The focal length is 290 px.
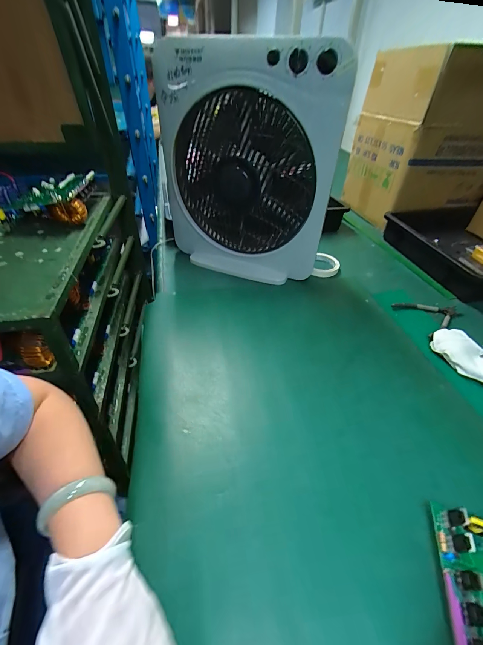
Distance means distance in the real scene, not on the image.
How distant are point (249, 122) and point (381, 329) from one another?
474 mm

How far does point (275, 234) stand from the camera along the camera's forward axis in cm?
64.7

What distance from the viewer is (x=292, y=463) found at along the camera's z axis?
0.378 meters

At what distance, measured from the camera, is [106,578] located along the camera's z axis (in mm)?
248

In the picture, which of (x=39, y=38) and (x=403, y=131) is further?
(x=403, y=131)

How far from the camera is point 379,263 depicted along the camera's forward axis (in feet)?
2.588

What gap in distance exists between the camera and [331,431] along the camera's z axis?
0.415 meters

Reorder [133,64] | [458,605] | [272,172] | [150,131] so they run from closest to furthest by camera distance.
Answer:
[458,605], [272,172], [133,64], [150,131]

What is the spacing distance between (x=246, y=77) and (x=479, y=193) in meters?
0.809

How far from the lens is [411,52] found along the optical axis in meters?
0.851

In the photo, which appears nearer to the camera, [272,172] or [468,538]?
[468,538]

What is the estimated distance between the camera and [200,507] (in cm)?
33.9

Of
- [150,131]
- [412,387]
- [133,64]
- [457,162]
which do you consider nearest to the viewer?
[412,387]

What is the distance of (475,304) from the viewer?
0.662m

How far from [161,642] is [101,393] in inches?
16.67

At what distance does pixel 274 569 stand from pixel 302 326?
0.377 m

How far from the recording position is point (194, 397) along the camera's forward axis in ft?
1.469

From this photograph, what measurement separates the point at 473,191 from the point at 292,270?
66.0 cm

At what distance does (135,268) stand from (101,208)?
0.899 ft

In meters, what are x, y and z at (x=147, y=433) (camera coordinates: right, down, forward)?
(-0.129, 0.152, 0.396)

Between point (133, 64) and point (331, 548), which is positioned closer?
point (331, 548)

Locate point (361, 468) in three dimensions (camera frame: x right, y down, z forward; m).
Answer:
(0.157, 0.192, 0.380)

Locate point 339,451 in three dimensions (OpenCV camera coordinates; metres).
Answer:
(0.134, 0.176, 0.395)
